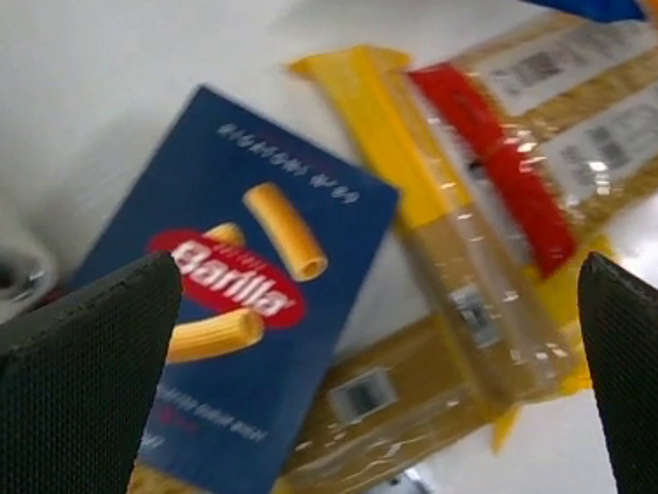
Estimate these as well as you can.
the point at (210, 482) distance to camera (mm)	353
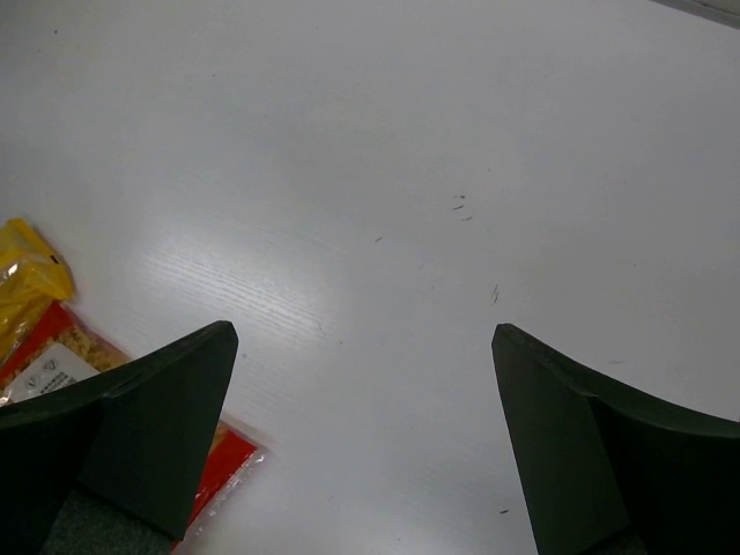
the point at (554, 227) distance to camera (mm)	428
